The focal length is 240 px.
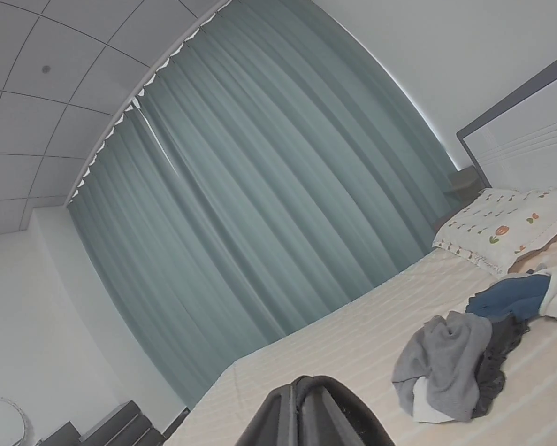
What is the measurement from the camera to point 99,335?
2.003 metres

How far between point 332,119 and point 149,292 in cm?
219.4

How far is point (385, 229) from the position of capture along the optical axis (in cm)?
151.5

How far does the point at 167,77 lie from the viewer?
6.419ft

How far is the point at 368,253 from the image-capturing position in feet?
5.097

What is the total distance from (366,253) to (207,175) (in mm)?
1317

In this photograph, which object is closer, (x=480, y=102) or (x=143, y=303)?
(x=480, y=102)

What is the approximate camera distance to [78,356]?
184.7 centimetres

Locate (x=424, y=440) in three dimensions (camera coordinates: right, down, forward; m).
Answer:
(0.270, 0.388, 0.289)

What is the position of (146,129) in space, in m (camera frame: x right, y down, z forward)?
(-1.203, -0.880, 2.048)

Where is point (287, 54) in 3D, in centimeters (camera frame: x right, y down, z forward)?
(5.7, -125.1, 164.7)

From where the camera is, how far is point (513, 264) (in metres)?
0.514

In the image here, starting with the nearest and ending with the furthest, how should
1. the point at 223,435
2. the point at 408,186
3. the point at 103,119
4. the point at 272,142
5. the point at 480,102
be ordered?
the point at 223,435 → the point at 480,102 → the point at 408,186 → the point at 272,142 → the point at 103,119

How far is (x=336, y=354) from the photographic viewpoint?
835mm

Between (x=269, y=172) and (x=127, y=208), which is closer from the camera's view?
(x=269, y=172)

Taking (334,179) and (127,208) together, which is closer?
(334,179)

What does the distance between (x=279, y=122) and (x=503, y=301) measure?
163.6cm

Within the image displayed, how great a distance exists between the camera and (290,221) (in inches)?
67.01

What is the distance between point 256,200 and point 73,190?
7.928ft

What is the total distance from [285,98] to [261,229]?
0.954m

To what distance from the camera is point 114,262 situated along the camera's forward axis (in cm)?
229.7

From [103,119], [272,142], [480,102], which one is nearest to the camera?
[480,102]

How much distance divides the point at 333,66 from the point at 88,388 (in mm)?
3543
